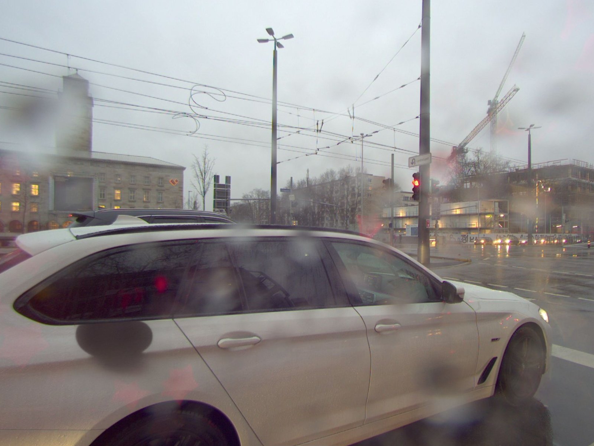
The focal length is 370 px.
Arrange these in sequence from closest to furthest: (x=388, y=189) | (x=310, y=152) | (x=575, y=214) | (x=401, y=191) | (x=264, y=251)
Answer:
(x=264, y=251) < (x=401, y=191) < (x=388, y=189) < (x=310, y=152) < (x=575, y=214)

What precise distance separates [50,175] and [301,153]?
38990 mm

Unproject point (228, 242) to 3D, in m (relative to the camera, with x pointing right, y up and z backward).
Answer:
(-0.40, -0.11, -2.14)

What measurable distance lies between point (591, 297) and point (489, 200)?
7610 centimetres

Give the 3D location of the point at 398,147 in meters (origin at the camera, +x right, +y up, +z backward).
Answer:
(4.12, 2.96, -14.79)

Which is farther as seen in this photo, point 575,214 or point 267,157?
point 575,214

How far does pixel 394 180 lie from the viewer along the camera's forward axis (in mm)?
15054

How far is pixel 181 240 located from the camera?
2.04 metres

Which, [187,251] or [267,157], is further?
[267,157]

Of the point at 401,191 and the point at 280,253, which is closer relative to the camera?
the point at 280,253

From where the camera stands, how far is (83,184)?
48466 mm

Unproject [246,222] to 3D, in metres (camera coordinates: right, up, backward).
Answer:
(-0.32, 0.00, -2.39)

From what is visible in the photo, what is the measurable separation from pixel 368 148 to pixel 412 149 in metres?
1.78

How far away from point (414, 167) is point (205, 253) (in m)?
13.8

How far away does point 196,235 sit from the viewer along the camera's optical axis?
6.64 ft

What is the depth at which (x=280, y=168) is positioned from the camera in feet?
76.4

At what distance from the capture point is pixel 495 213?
72.3 metres

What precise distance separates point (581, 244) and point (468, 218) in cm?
3948

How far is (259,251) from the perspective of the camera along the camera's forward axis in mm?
2252

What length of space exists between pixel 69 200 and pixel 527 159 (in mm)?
58411

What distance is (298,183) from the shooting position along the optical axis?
23523 millimetres

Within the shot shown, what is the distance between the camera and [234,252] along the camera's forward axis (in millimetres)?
2167

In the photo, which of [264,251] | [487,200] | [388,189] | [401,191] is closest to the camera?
[264,251]
